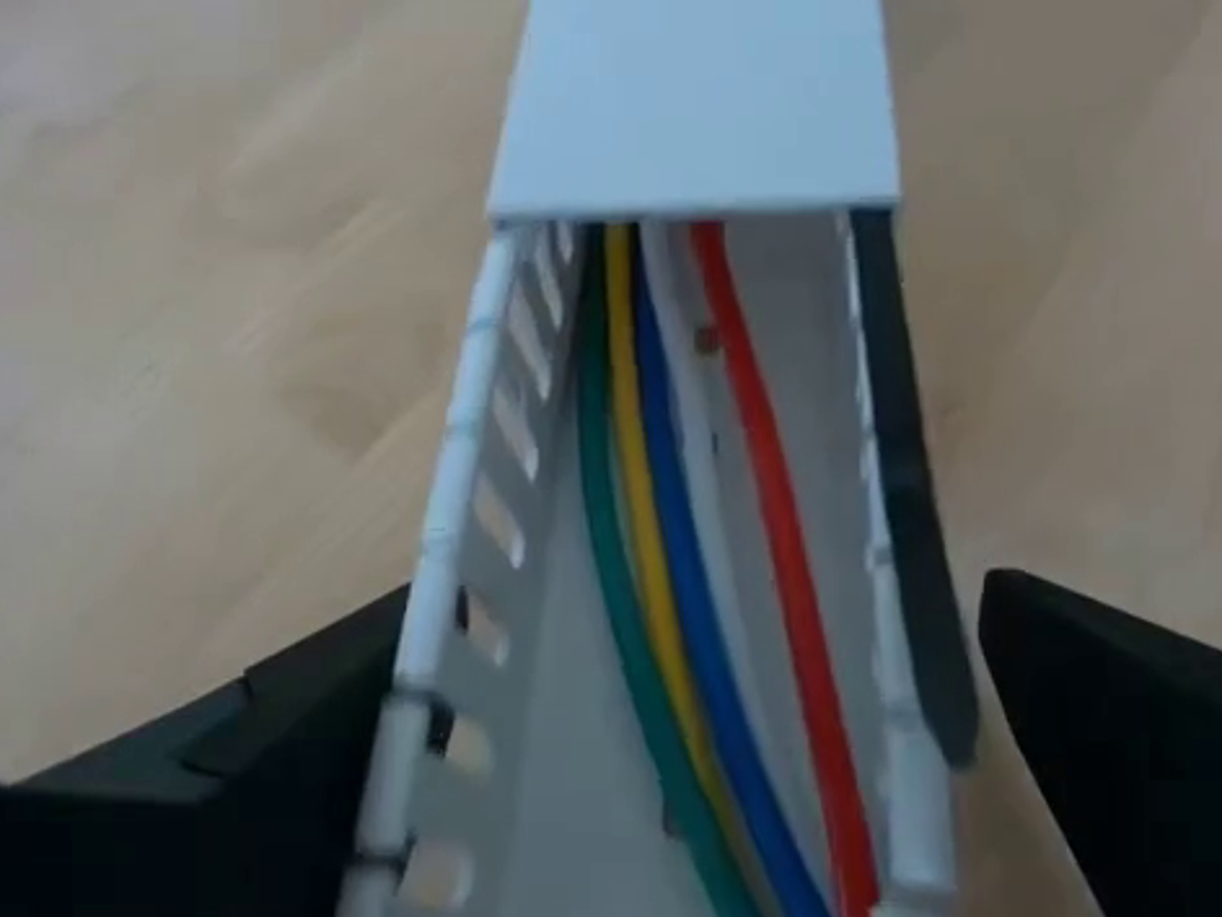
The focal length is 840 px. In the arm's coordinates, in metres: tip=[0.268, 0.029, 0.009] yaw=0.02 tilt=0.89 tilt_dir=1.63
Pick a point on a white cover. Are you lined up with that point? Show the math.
White cover: at (692, 110)
Where the gripper would land if it went straight down: (735, 638)
Error right in the image ≈ -0.003 m
Error up in the image ≈ 0.052 m
Image right, in the arm's axes = (cos(yaw), sin(yaw)) = (cos(0.02), sin(0.02)) = (1.000, 0.020)
Image up, in the arm's axes = (-sin(yaw), cos(yaw)) = (-0.020, 1.000)
Move = error right × image right + error up × image up = -0.003 × (1.000, 0.020) + 0.052 × (-0.020, 1.000) = (-0.004, 0.052) m
Goal = tip + move = (0.268, 0.029) + (-0.004, 0.052) = (0.264, 0.081) m
Distance to move = √((-0.004)² + 0.052²) = 0.052 m
Lined up (within 0.02 m)? 0.052 ≥ 0.02, so no
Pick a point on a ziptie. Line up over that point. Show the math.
Ziptie: at (925, 589)
Where the gripper would land if it went straight down: (735, 638)
Error right in the image ≈ 0.018 m
Error up in the image ≈ -0.008 m, after correcting for the viewing angle (in raw pixels, the point is above the landing spot)
Image right, in the arm's axes = (cos(yaw), sin(yaw)) = (cos(0.02), sin(0.02)) = (1.000, 0.020)
Image up, in the arm's axes = (-sin(yaw), cos(yaw)) = (-0.020, 1.000)
Move = error right × image right + error up × image up = 0.018 × (1.000, 0.020) + (-0.008) × (-0.020, 1.000) = (0.018, -0.008) m
Goal = tip + move = (0.268, 0.029) + (0.018, -0.008) = (0.286, 0.021) m
Distance to move = √(0.018² + (-0.008)²) = 0.01970 m
Lined up before moving (within 0.02 m)? 0.01970 < 0.02, so yes
